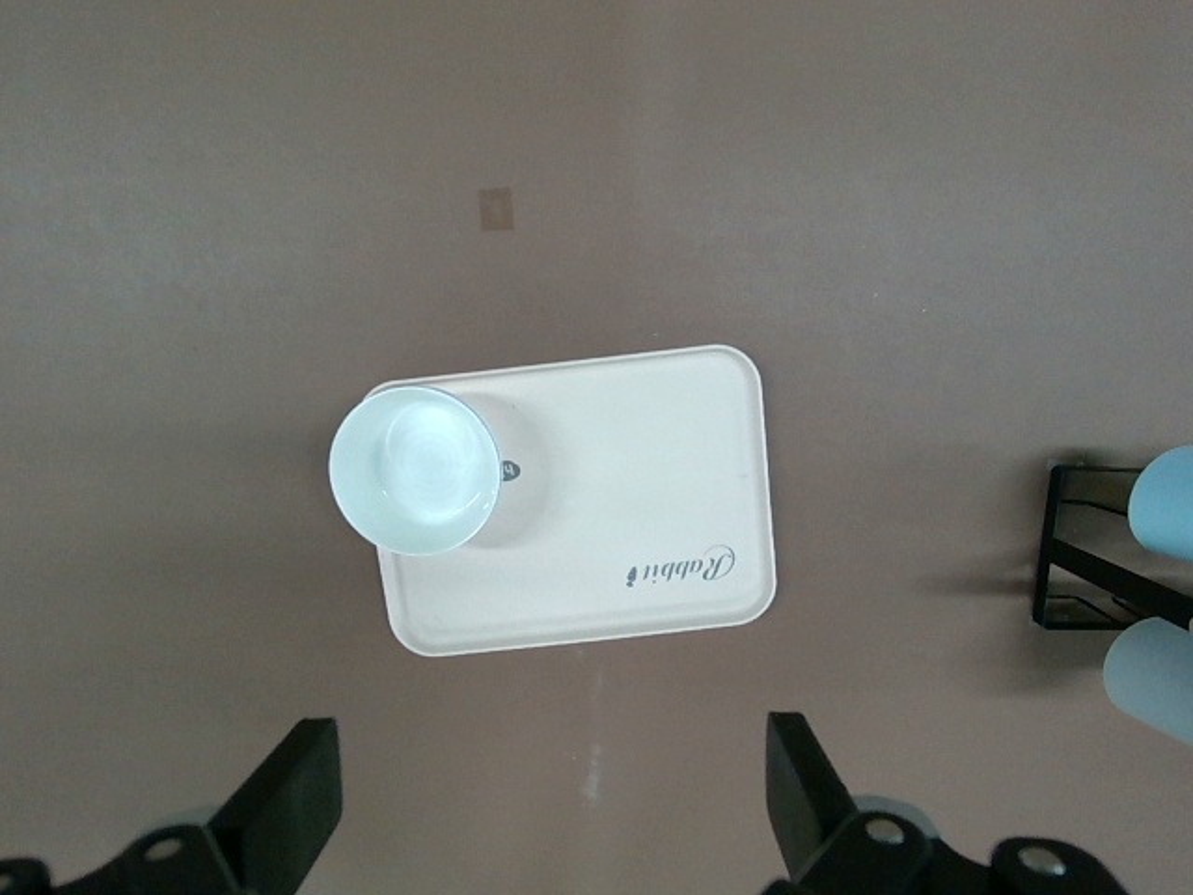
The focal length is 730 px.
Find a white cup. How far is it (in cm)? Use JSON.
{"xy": [414, 470], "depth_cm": 53.8}
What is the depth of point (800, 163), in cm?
51.8
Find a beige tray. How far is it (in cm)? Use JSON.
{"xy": [636, 502], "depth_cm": 55.7}
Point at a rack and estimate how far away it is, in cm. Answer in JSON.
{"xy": [1093, 562], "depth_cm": 50.6}
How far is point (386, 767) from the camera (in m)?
0.595
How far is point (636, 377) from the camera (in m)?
0.541
